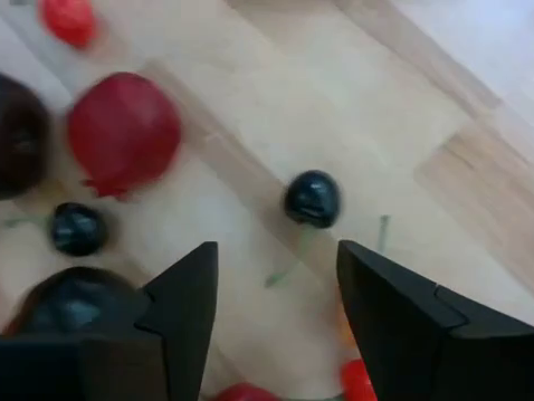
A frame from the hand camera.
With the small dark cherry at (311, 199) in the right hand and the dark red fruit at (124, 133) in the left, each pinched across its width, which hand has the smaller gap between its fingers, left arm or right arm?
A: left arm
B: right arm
B: right arm
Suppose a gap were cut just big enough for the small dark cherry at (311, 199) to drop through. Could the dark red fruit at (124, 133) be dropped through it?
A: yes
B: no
B: no
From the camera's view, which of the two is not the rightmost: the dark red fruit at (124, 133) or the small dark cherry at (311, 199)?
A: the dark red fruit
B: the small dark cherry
A: the dark red fruit
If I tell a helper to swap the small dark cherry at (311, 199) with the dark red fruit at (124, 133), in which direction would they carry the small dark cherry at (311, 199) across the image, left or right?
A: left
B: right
A: left
